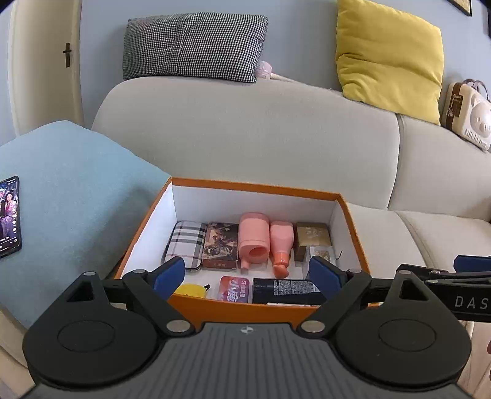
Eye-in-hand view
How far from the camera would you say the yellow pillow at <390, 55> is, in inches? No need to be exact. 20 in
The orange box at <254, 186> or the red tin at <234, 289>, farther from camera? The orange box
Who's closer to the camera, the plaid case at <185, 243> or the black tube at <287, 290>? The black tube
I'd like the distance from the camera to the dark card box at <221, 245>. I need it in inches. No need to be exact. 15 in
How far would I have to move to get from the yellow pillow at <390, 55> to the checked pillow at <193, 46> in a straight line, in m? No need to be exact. 0.61 m
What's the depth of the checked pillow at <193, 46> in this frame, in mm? 531 mm
